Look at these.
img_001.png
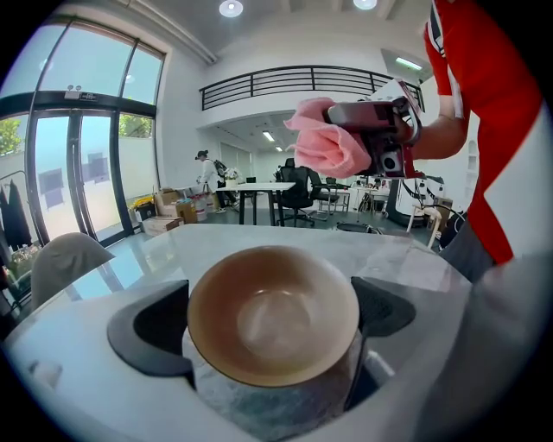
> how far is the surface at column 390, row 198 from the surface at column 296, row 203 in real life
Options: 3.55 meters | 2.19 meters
2.19 meters
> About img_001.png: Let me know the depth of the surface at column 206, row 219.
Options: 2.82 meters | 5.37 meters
2.82 meters
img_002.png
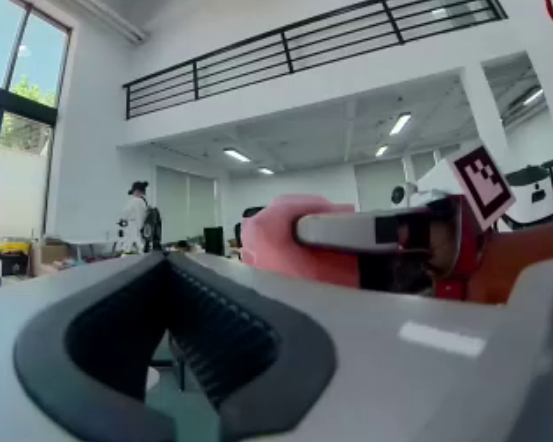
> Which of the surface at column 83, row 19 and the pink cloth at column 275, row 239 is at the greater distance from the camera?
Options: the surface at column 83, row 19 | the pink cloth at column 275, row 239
the surface at column 83, row 19
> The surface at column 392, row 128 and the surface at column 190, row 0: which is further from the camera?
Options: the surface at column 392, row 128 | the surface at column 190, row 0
the surface at column 392, row 128
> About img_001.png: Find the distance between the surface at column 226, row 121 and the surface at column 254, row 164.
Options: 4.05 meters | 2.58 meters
2.58 meters
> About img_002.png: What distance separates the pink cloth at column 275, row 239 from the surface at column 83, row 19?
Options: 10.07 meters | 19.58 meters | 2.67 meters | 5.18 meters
5.18 meters
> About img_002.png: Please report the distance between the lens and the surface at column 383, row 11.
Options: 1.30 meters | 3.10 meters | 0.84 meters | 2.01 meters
3.10 meters
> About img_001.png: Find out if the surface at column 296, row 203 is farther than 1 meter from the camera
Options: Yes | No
Yes
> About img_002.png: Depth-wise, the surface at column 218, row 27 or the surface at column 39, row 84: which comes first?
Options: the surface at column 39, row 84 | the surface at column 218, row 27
the surface at column 39, row 84
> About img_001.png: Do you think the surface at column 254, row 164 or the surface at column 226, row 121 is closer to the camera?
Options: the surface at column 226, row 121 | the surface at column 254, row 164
the surface at column 226, row 121
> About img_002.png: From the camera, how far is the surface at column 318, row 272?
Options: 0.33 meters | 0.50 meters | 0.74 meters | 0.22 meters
0.22 meters
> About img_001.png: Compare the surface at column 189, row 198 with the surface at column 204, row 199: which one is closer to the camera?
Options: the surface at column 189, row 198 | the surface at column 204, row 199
the surface at column 189, row 198
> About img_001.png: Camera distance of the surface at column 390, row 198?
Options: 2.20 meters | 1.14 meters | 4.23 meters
2.20 meters
